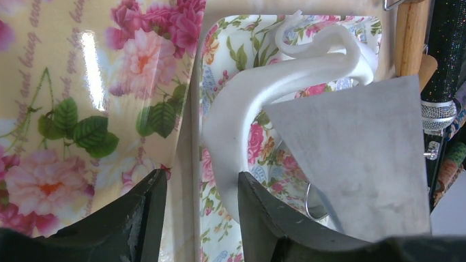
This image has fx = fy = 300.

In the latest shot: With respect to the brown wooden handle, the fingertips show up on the left side of the frame.
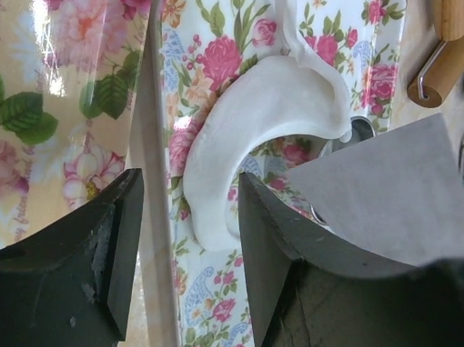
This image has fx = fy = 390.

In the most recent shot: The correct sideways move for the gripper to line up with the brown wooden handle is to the right.
